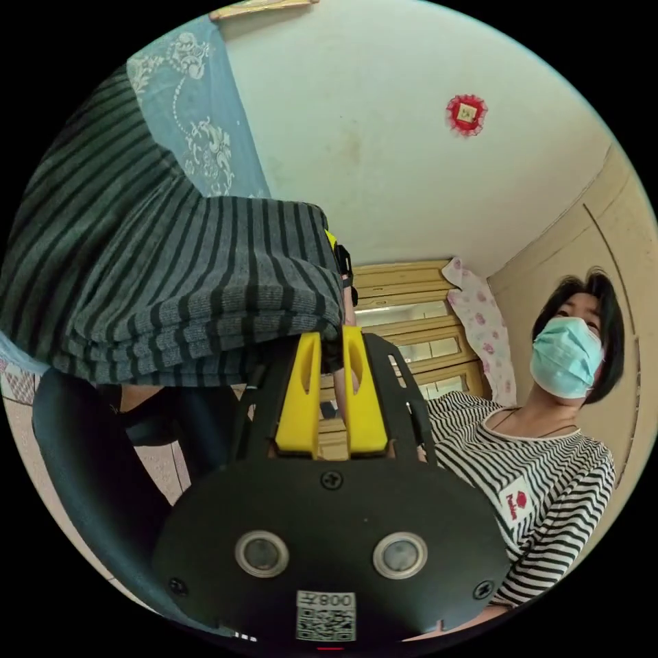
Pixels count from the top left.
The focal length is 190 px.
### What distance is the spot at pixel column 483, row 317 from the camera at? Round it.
64 in

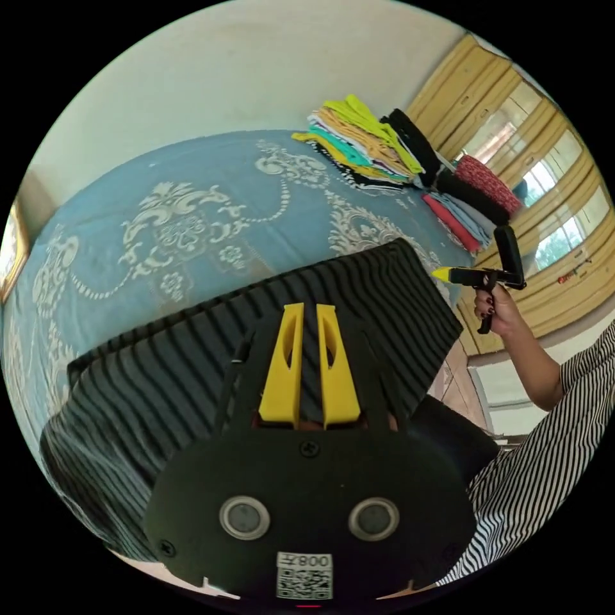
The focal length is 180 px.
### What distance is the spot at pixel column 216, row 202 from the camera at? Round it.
13 in

